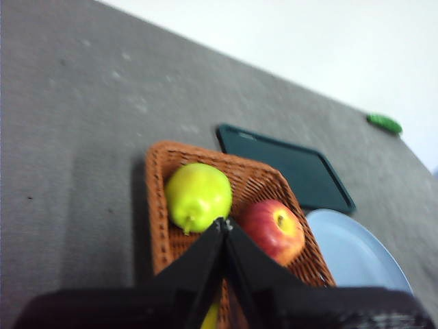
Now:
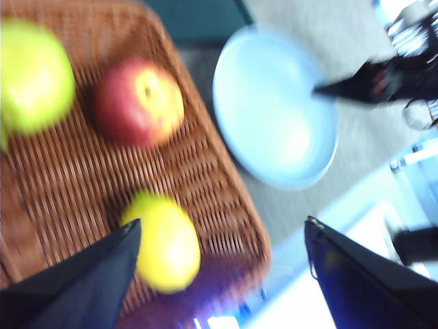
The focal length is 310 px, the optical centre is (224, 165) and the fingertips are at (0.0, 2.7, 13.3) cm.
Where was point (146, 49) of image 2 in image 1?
[276, 195]
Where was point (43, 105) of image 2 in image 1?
[215, 213]
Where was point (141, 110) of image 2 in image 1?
[276, 231]
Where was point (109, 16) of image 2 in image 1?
[254, 170]
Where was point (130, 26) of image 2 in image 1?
[267, 178]
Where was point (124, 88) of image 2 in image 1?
[266, 214]
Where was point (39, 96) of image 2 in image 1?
[214, 206]
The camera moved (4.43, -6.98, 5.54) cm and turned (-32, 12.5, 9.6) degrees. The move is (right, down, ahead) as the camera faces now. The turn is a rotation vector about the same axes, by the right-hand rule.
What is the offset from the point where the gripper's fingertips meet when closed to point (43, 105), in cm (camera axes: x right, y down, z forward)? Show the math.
Match in image 1: (215, 213)
Lens distortion: small
With the camera's turn undone = (215, 213) rotated by (32, -12.5, -9.6) degrees = (134, 38)
Disparity in x = 134 − 43 = 91 px
Pixels from centre = 134 − 224 = -90 px
Depth = (focal length × move right − pixels from centre × move ahead) / disparity = (310 × 4.43 − (-90) × 5.54) / 91 = (1373.3 − (-498.6)) / 91 = 1871.9 / 91 = 20.6 cm
Right of the camera = (x − centre x) × depth / focal length = (43 − 224) × 20.6 / 310 = -12.0 cm
Down from the camera = (y − centre y) × depth / focal length = (105 − 165) × 20.6 / 310 = -4.0 cm
Offset = (right, down, depth) − fingertips = (-12.0, -4.0, 20.6) − (0.0, 2.7, 13.3) = (-12.0, -6.7, 7.3) cm
Between the fingers? no
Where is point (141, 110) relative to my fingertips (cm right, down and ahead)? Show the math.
Match in image 1: (276, 231)
Lens distortion: small
With the camera's turn undone = (276, 231) rotated by (32, -12.5, -9.6) degrees = (202, 48)
Disparity in y = 48 − 110 = -62 px
Pixels from centre = 48 − 165 = -117 px
Depth = (focal length × move down − pixels from centre × move ahead) / disparity = (310 × (-6.98) − (-117) × 5.54) / (-62) = (-2163.8 − (-648.18)) / (-62) = -1515.62 / (-62) = 24.4 cm
Right of the camera = (x − centre x) × depth / focal length = (141 − 224) × 24.4 / 310 = -6.5 cm
Down from the camera = (y − centre y) × depth / focal length = (110 − 165) × 24.4 / 310 = -4.3 cm
Offset = (right, down, depth) − fingertips = (-6.5, -4.3, 24.4) − (0.0, 2.7, 13.3) = (-6.5, -7.0, 11.1) cm
Between the fingers? no
